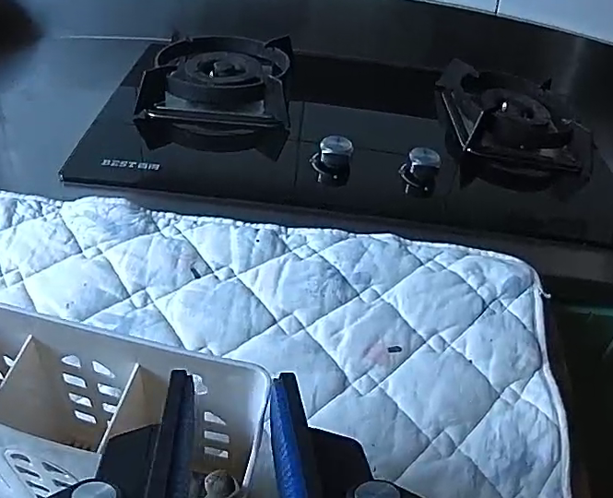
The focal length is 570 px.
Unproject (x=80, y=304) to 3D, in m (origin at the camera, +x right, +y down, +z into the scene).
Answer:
(-0.190, 0.048, 0.452)

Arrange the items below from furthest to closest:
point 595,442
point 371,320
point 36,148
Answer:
point 595,442 → point 36,148 → point 371,320

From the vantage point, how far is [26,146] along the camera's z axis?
2.185 ft

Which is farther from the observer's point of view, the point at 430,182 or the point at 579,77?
the point at 579,77

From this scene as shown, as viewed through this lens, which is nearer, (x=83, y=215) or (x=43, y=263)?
(x=43, y=263)

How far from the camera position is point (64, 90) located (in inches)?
30.88

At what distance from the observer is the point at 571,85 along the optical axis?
96.2 cm

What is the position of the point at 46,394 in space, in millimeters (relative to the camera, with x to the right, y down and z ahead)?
(-145, 83, 289)

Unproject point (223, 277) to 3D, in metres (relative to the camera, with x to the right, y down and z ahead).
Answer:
(-0.073, 0.025, 0.499)

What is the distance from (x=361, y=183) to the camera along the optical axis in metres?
0.676

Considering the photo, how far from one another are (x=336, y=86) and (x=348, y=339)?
52.0cm

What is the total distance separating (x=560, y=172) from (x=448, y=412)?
47.8cm

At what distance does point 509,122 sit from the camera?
740 mm

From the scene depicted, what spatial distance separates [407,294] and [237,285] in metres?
0.153

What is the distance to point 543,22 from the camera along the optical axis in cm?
92.0

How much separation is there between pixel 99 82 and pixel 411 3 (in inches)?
21.16

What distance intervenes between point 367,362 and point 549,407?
0.156 m

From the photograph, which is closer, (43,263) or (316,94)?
(43,263)

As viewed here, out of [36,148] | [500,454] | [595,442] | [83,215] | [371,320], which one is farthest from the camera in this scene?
[595,442]

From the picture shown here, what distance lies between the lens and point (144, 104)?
0.720 m

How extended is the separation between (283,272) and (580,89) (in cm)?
78.4

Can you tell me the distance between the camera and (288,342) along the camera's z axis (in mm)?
452

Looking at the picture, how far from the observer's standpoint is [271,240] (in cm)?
53.9
